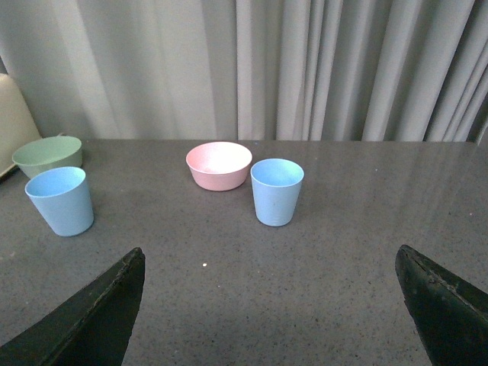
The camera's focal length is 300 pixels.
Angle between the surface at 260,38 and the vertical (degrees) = 3
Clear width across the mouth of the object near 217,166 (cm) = 11.4
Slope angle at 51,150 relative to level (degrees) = 39
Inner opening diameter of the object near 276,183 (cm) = 7.2
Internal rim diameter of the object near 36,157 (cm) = 11.4
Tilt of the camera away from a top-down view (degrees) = 58
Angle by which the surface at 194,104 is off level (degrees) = 83
